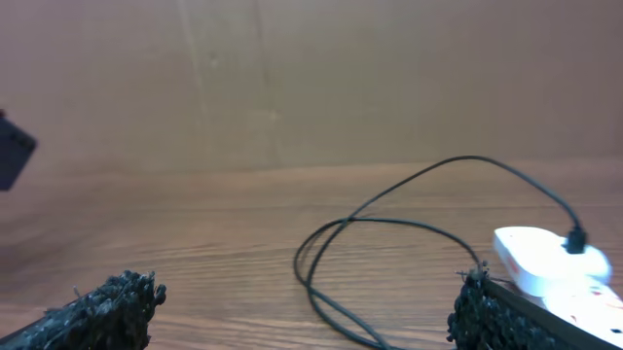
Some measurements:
<question>For the log: distance between the surface at 82,147 and the surface at 410,215?
1: 36.6 cm 2: 51.2 cm 3: 71.7 cm</question>
<answer>3</answer>
<question>For the log: distance between the surface at 159,191 and the surface at 246,243?
1: 28.8 cm 2: 19.9 cm 3: 41.7 cm</question>
<answer>1</answer>
<question>For the log: distance between the surface at 59,215 and the surface at 187,207?
1: 24.6 cm 2: 50.9 cm</question>
<answer>1</answer>
